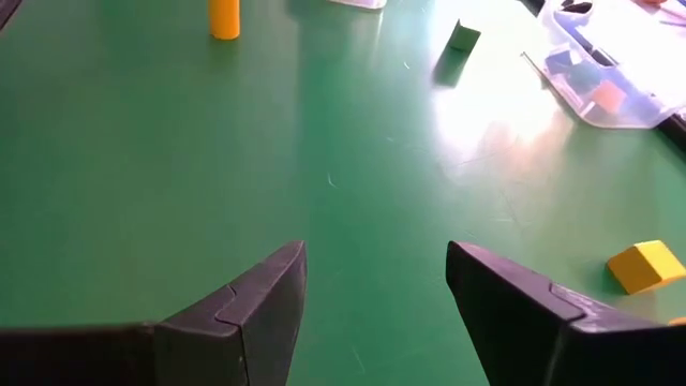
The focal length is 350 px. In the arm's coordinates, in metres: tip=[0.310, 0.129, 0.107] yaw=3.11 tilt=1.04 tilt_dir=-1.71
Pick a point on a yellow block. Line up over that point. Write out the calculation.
Yellow block: pixel (646, 267)
Where the gripper would land: (330, 354)
Error right in the image: about 0.236 m
Error up in the image: about 0.068 m
Image right, in the arm's axes = (cos(yaw), sin(yaw)) = (cos(3.11), sin(3.11)) = (-1.000, 0.032)
Image up, in the arm's axes = (-sin(yaw), cos(yaw)) = (-0.032, -1.000)
Move = error right * image right + error up * image up = 0.236 * (-1.000, 0.032) + 0.068 * (-0.032, -1.000) = (-0.238, -0.060) m
Goal = tip + move = (0.310, 0.129) + (-0.238, -0.060) = (0.072, 0.069) m
Length of the move = sqrt((-0.238)^2 + (-0.060)^2) = 0.245 m
Lined up already (within 0.02 m)? 0.245 >= 0.02, so no
